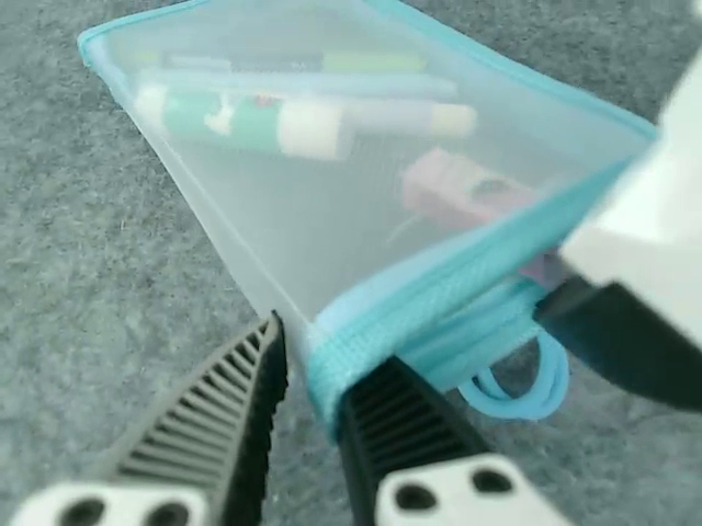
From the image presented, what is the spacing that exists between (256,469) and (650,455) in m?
0.143

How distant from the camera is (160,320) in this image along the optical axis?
0.599 feet

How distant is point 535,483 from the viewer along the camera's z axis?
0.163 metres

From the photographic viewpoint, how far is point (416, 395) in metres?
0.090

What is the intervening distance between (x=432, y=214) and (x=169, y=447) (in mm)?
123

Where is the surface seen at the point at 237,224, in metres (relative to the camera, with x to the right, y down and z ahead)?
(-0.037, -0.014, 0.162)

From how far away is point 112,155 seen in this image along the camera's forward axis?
208 mm

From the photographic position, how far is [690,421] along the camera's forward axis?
0.169 metres

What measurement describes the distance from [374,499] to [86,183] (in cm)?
18.5

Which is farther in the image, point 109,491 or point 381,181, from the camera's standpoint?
point 381,181

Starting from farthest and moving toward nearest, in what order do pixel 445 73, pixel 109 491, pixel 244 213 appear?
pixel 445 73, pixel 244 213, pixel 109 491

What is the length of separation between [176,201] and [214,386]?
5.00 inches

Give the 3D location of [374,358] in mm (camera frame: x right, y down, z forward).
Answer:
(5, 17, 94)

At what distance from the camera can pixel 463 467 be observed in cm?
7.3

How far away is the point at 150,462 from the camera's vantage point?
0.246 feet

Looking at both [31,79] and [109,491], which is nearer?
[109,491]

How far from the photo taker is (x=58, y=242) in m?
0.194

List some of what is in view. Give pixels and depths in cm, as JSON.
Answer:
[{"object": "pink eraser", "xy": [461, 186], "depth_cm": 18.1}, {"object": "glue stick", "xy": [253, 121], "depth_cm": 18.9}]
